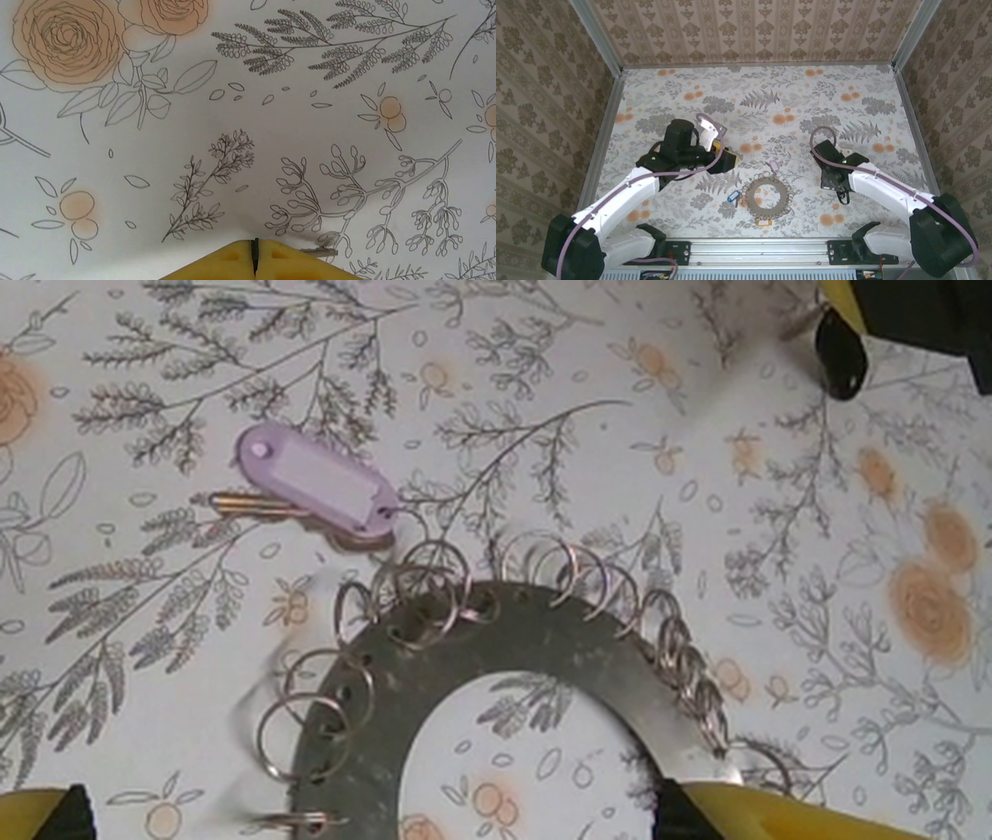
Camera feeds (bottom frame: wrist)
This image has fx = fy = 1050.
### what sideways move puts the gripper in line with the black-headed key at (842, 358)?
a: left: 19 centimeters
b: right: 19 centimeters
b

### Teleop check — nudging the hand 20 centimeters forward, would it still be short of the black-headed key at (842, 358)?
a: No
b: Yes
b

